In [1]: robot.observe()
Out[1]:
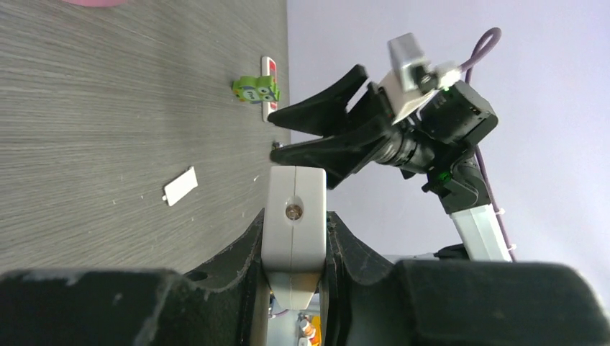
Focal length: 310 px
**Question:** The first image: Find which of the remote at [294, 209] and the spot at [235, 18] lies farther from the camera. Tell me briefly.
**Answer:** That would be the spot at [235, 18].

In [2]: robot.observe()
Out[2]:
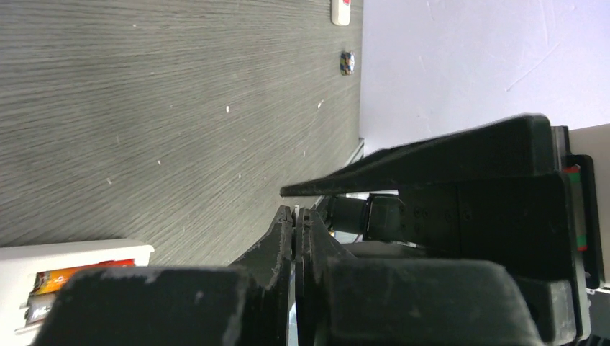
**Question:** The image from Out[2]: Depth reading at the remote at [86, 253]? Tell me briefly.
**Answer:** Its depth is about 13.7 cm.

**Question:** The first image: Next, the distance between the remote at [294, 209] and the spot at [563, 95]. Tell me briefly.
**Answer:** I get 94.8 cm.

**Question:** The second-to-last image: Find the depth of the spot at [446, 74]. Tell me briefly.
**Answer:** 28.5 cm.

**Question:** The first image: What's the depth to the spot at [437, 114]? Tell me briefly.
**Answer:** Depth: 34.3 cm.

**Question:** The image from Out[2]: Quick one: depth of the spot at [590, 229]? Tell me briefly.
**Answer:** That's 11.2 cm.

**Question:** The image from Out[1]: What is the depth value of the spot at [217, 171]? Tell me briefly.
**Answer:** It's about 45.5 cm away.

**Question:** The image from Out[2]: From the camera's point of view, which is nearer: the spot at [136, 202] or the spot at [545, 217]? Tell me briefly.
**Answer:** That would be the spot at [545, 217].

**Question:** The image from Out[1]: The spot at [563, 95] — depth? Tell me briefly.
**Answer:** That's 76.4 cm.

